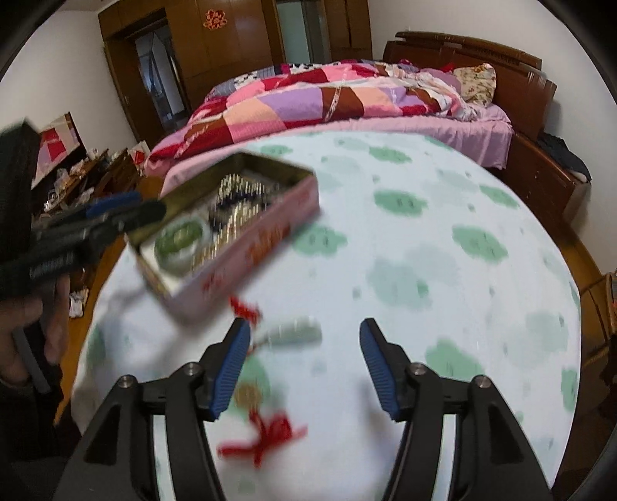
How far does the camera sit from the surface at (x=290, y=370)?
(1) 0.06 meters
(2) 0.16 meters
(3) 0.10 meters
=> 2
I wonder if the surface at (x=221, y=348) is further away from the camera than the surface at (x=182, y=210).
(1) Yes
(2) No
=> 2
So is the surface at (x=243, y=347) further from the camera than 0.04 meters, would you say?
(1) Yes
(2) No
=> 1
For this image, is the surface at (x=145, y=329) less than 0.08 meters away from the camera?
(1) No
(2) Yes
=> 1
